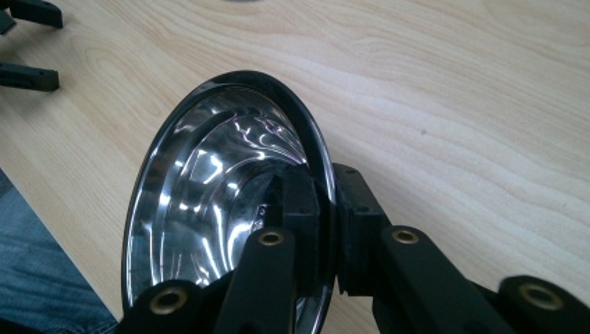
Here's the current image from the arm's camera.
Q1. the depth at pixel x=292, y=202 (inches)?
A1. 3.3 in

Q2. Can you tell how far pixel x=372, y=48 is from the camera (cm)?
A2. 24.5 cm

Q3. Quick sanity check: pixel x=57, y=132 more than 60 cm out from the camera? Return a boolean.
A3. false

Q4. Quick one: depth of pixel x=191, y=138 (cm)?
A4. 17.3 cm

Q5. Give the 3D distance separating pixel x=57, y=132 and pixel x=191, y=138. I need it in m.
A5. 0.187 m

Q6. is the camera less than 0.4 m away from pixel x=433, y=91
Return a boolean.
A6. true

